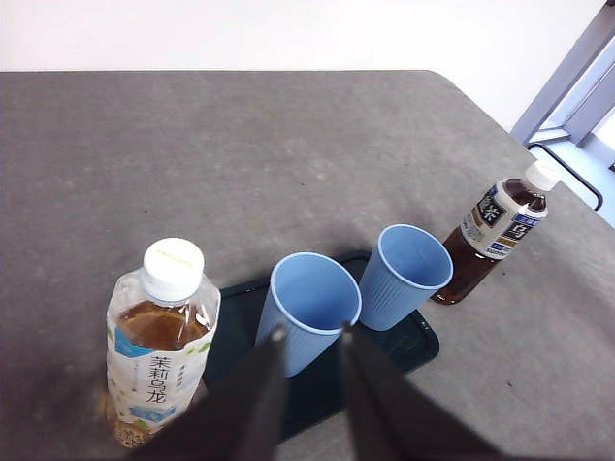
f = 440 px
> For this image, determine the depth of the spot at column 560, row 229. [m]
It's roughly 0.788m from the lens.
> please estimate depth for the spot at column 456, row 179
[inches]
I'd say 31.1in.
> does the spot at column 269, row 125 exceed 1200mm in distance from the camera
No
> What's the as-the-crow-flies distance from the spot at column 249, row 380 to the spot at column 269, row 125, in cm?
The distance is about 65.7cm.
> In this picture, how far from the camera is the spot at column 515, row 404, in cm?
Its depth is about 50.3cm.
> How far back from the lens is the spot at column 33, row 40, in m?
0.580m or so.
